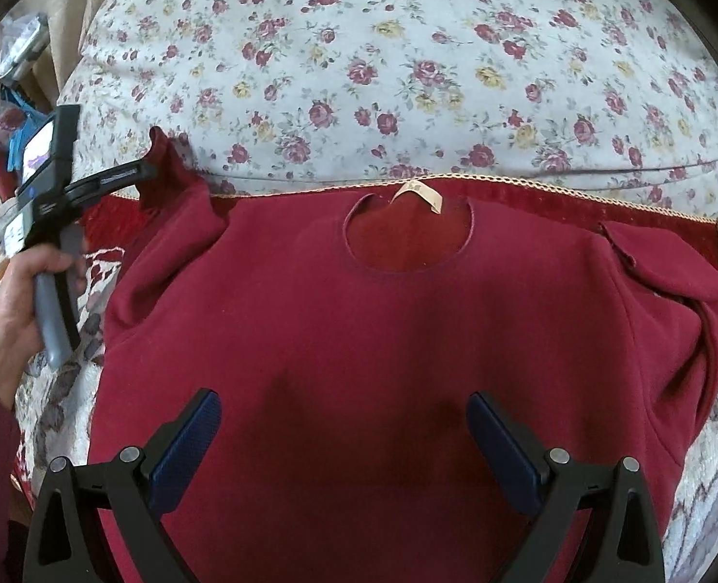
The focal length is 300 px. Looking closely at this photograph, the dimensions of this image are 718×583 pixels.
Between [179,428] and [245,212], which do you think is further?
[245,212]

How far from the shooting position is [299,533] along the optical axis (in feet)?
0.300

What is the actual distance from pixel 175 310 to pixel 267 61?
27.5 centimetres

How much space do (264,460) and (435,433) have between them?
78mm

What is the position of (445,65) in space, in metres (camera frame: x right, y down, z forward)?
(0.083, -0.211, 0.209)

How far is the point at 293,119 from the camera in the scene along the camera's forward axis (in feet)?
0.879

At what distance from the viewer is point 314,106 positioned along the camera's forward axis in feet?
0.845

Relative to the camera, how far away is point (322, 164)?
29.2 cm

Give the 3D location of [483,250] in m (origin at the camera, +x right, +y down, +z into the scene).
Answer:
(0.079, -0.027, 0.177)

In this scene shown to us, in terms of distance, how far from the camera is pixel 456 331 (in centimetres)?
14.2

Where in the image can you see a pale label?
(430, 196)

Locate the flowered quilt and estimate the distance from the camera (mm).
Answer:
[397,69], 220 mm

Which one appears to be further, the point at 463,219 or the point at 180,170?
the point at 180,170

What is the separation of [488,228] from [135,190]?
0.508m

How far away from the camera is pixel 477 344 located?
0.135m

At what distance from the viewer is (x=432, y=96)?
0.227m

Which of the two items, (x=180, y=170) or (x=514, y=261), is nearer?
(x=514, y=261)

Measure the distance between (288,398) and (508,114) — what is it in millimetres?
287

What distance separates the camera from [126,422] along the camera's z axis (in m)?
0.131
